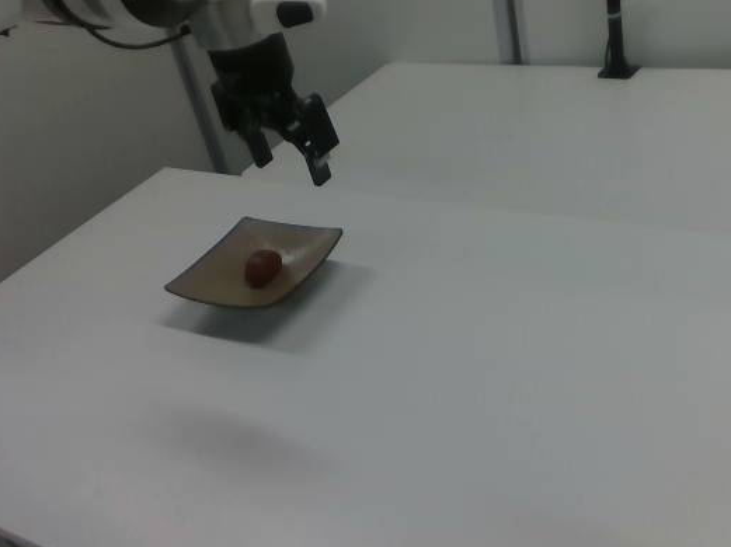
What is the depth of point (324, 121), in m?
0.85
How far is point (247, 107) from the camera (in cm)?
87.3
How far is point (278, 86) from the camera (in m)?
0.84
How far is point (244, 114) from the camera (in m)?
0.88
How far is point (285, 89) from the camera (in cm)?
84.5
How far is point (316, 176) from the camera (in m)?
0.89
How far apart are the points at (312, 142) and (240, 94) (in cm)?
8.3
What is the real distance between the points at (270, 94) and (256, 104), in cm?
3.4
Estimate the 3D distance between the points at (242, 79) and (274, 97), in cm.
3.9
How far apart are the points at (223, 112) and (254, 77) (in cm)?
11.5
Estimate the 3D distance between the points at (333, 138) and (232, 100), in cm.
13.0
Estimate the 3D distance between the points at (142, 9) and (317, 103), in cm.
20.5
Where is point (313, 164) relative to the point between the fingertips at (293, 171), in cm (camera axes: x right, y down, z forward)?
2.9, -0.3, -4.8
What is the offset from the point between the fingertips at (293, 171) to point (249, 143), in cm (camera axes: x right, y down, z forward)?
-4.9, -3.1, -0.2
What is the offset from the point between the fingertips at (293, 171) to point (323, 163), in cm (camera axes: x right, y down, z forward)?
3.9, -0.5, -4.7
